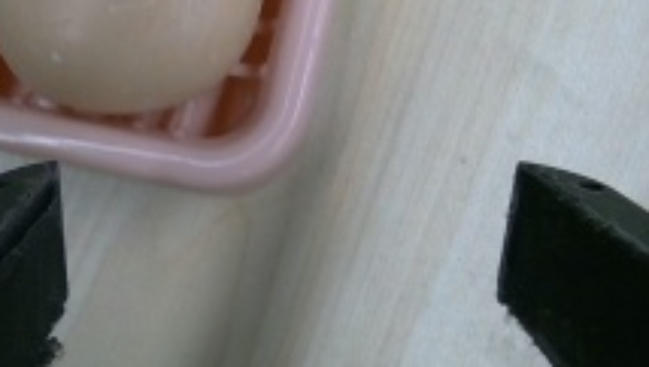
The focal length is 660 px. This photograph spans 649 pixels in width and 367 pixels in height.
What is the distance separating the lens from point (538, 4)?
16.3cm

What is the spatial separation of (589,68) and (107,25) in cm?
11.4

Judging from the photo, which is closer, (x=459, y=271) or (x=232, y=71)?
(x=232, y=71)

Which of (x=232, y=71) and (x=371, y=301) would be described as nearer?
(x=232, y=71)

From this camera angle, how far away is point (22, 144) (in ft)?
0.399

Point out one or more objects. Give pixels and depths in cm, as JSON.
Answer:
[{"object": "pink soap dish", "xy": [274, 110], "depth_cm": 12.4}]

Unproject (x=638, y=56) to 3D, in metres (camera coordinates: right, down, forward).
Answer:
(0.073, -0.030, 0.166)

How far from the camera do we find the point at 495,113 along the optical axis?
0.533 ft

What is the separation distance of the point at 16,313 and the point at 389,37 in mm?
112

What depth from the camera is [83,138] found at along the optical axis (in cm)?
12.2

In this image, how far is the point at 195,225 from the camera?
0.156m

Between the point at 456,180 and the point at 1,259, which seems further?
the point at 456,180

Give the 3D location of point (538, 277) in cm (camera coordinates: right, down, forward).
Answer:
(2.9, 1.3, 9.7)

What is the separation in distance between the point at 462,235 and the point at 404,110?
0.106ft

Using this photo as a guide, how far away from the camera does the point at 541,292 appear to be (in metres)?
0.096

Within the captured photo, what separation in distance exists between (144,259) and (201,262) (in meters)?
0.014

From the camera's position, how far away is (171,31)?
112 mm

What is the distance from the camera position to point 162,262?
15.5cm
